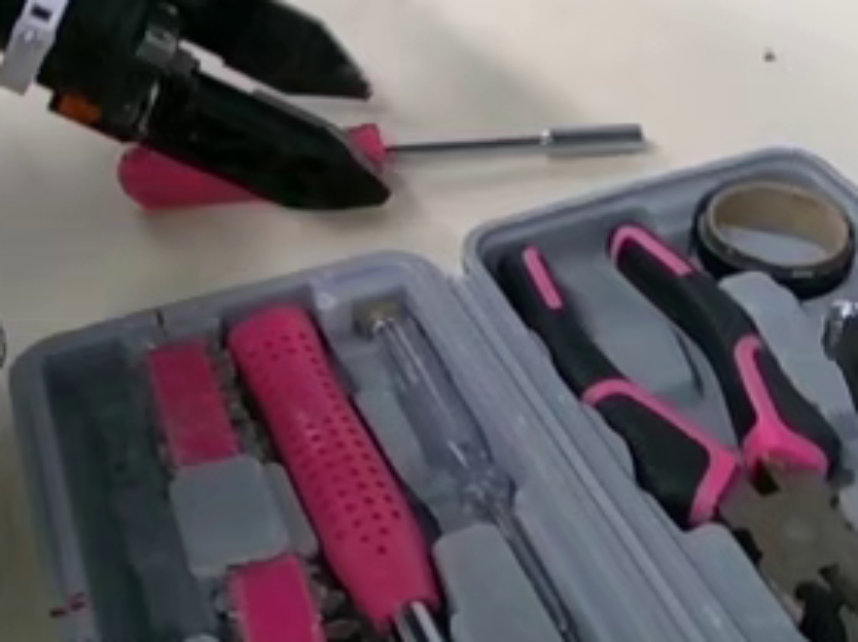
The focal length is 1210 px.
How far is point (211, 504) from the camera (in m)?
0.278
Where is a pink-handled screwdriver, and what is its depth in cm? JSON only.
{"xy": [158, 180], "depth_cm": 38.8}
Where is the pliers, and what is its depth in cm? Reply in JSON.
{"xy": [770, 489], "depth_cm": 27.3}
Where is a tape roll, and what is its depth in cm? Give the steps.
Location: (742, 211)
Opposite edges: (694, 215), (853, 256)
Apparent size = sqrt((853 - 694)^2 + (256 - 215)^2) = 164 px
Actual size ≈ 4.3 cm
Depth = focal length * actual size / apparent size = 1210 * 4.3 / 164 = 31.7 cm
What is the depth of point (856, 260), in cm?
33.5
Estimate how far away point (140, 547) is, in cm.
28.0
